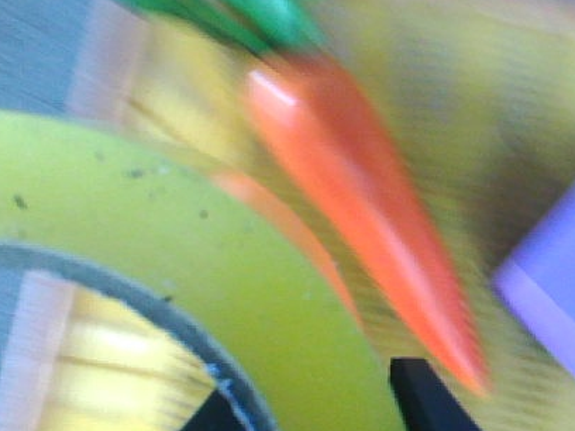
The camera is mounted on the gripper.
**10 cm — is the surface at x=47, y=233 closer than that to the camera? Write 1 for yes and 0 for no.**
1

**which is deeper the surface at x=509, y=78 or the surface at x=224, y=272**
The surface at x=509, y=78

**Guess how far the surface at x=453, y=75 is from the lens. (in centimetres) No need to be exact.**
28 cm

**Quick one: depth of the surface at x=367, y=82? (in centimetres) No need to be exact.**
28 cm

